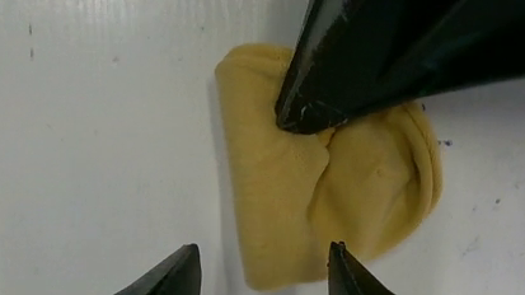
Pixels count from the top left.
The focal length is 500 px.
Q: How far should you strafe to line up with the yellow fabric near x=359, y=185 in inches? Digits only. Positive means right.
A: 1.3
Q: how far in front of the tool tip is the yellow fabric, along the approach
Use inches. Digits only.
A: 1.3
